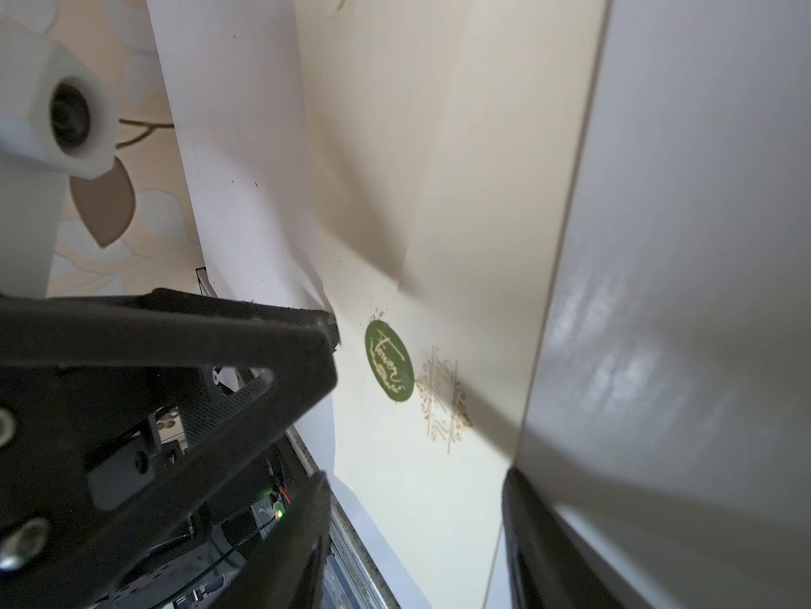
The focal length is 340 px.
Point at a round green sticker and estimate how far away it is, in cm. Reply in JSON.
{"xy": [391, 364], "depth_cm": 13.2}
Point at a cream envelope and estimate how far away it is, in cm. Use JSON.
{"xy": [448, 90], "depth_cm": 7.4}
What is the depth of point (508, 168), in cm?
6.9
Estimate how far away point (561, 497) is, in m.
0.09
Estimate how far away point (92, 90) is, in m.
0.11
